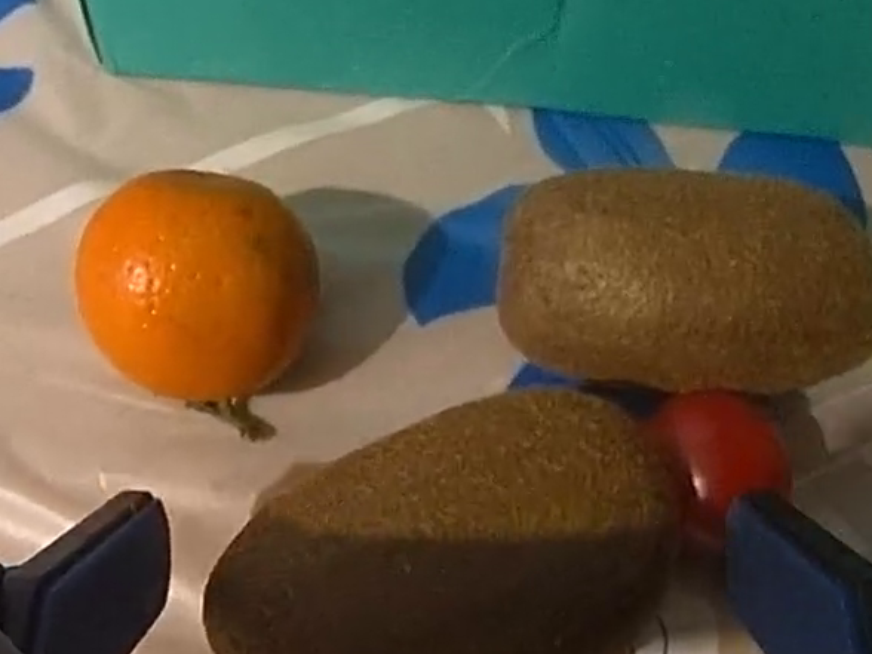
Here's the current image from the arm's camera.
(1) Starting from the middle of the photo, should the arm slide left or right to touch the small red tomato at <722, 448>?
(A) left
(B) right
Solution: B
(2) Sweeping your eyes across the image from right to left, which do you reach first, the small red tomato at <722, 448> or the orange at <199, 281>?
(A) the orange
(B) the small red tomato
Solution: B
(3) Sweeping your gaze down the frame from its upper edge, which would you notice first, the orange at <199, 281> or the small red tomato at <722, 448>?
(A) the orange
(B) the small red tomato
Solution: A
(4) If y increases upward from the bottom of the image, is the y of the orange at <199, 281> minus the y of the small red tomato at <722, 448> negative or positive?
(A) negative
(B) positive
Solution: B
